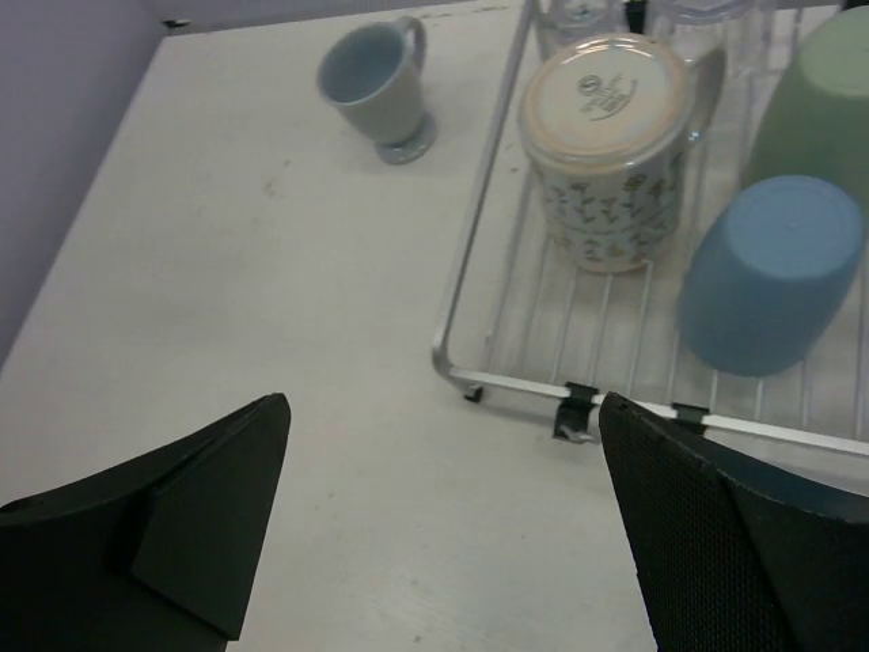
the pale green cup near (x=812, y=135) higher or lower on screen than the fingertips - higher
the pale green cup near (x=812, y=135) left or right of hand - right
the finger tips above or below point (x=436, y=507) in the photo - above
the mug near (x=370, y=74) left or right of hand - left
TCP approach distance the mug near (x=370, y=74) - 40.1 centimetres
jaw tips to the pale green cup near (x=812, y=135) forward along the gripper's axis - 15.8 centimetres
